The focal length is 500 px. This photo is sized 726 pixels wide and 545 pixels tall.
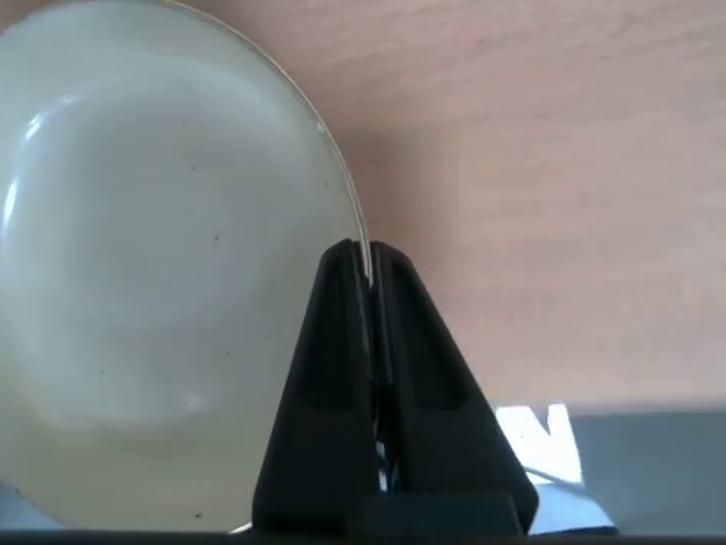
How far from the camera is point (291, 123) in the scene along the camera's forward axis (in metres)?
0.139

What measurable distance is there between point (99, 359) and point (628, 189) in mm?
176

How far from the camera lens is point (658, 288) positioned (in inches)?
5.91

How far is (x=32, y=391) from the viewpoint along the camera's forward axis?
0.157 metres

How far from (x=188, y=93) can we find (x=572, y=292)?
5.09 inches

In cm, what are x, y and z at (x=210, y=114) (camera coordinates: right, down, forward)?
(-4.6, -4.7, 14.5)

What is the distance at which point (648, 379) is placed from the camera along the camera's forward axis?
0.149 m

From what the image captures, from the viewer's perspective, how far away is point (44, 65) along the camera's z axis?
0.140m

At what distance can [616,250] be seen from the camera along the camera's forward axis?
0.498ft

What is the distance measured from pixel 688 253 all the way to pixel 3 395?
0.217 meters

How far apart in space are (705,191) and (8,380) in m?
0.225

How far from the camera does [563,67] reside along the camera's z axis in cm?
15.6

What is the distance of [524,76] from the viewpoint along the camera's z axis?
0.157 meters

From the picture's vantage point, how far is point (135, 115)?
0.488ft

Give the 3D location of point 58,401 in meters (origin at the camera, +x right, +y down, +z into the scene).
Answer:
(-0.102, 0.043, 0.158)

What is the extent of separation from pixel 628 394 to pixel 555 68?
0.329ft

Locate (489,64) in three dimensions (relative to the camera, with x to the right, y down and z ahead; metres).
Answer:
(0.039, -0.065, 0.158)
